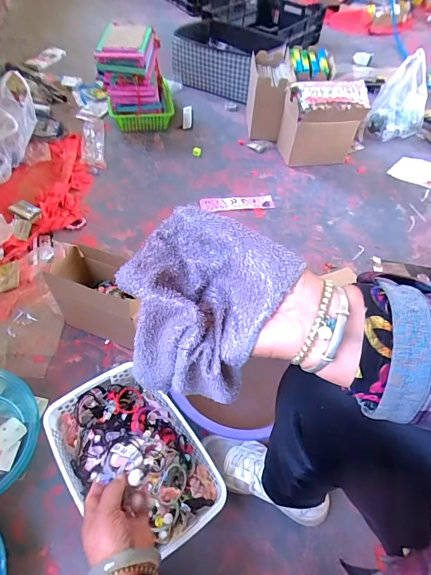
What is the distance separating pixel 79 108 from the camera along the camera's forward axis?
1538 millimetres

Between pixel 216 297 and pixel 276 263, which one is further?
pixel 216 297

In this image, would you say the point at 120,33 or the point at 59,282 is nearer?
the point at 59,282

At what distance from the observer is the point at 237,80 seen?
1579 millimetres

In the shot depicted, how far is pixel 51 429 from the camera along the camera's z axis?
2.018 feet

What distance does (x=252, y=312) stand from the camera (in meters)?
0.256

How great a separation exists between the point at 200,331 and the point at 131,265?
0.074m

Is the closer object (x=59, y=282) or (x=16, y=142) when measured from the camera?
(x=59, y=282)

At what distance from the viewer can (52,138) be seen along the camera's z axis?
4.391 feet

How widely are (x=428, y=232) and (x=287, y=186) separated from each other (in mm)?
470

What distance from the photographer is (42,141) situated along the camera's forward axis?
4.340 feet

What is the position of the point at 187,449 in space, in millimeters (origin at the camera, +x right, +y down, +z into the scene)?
(-49, 283, 629)

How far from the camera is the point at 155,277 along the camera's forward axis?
0.855 ft

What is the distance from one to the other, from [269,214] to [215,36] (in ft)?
4.500

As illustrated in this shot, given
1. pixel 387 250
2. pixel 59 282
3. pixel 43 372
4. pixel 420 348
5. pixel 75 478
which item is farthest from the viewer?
pixel 387 250

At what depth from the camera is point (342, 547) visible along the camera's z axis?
0.603 m

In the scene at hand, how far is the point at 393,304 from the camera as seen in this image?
0.786 ft

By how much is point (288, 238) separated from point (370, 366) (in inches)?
34.23

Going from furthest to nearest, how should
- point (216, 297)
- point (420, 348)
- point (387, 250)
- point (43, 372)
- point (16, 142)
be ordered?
point (16, 142)
point (387, 250)
point (43, 372)
point (216, 297)
point (420, 348)

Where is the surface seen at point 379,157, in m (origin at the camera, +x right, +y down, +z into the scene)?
(0.626, -0.495, 1.372)

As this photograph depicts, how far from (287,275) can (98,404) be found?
554mm

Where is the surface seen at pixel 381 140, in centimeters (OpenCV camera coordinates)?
(67.6, -59.8, 146.4)

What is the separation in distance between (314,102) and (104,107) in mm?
875
